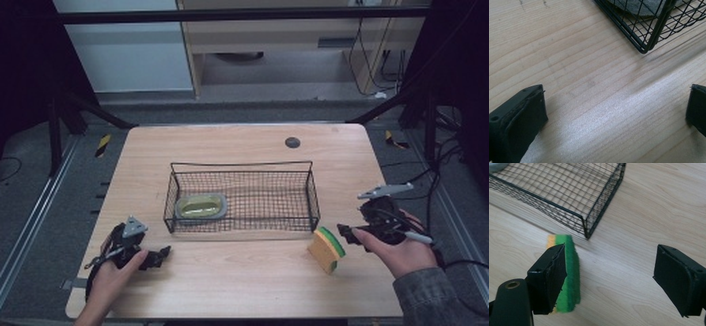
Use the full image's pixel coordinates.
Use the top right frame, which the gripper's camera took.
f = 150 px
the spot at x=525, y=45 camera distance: 0.13 m
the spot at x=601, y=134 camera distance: 0.09 m
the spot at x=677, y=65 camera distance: 0.12 m
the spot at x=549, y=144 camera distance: 0.09 m
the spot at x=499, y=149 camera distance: 0.05 m
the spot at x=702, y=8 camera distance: 0.14 m
